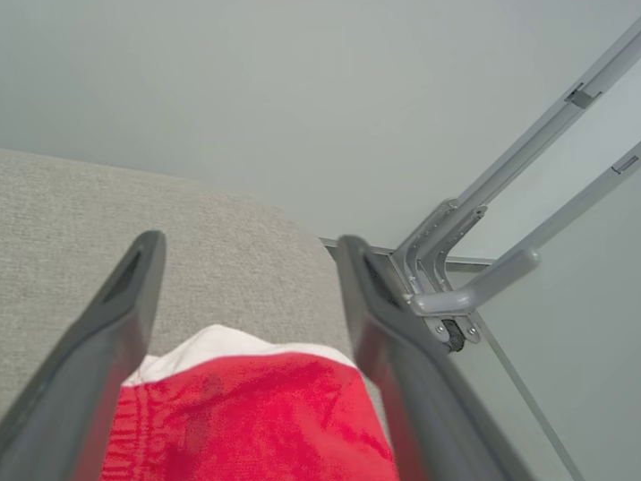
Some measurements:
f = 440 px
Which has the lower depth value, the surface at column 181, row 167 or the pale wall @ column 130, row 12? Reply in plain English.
The pale wall @ column 130, row 12 is nearer.

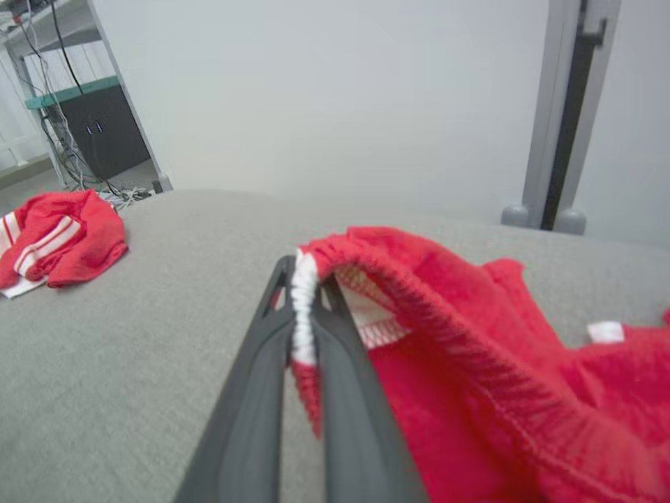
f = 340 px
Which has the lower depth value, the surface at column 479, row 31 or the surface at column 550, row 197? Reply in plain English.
The surface at column 479, row 31 is nearer.

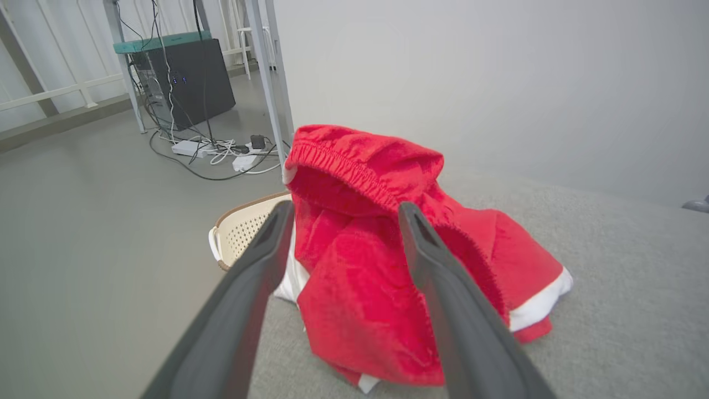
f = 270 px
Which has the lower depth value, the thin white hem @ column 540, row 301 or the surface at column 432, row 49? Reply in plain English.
The thin white hem @ column 540, row 301 is nearer.

